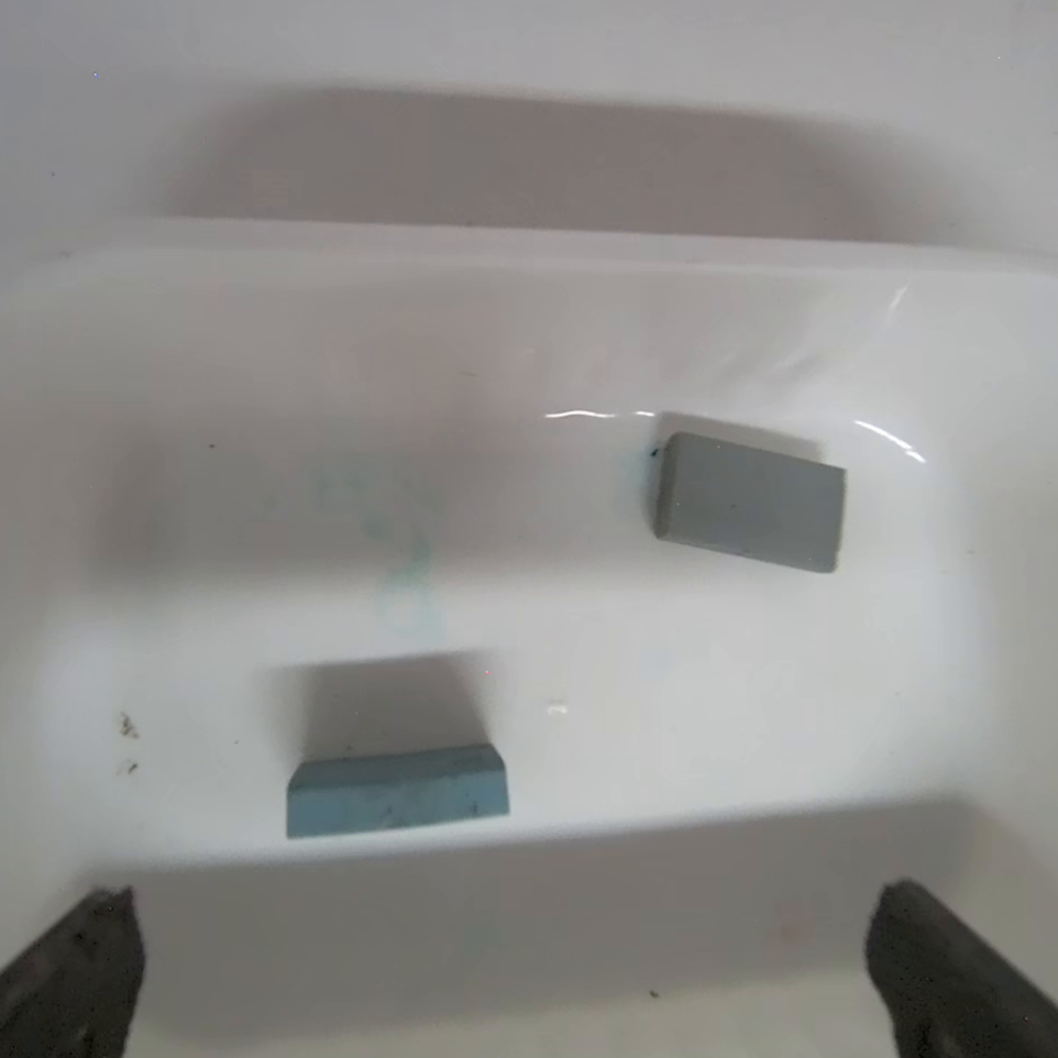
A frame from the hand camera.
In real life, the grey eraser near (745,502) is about 5 centimeters long.
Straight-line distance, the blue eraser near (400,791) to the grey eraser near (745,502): 10 centimeters.
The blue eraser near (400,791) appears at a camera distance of 15 centimeters.
